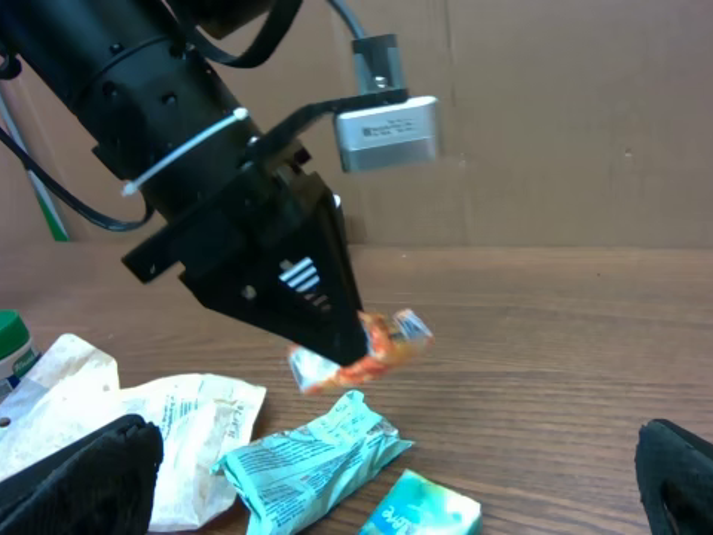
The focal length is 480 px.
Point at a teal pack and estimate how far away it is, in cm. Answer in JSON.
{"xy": [422, 507], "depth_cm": 26.3}
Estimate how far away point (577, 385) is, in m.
0.378
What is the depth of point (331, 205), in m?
0.225
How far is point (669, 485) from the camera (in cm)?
8.3
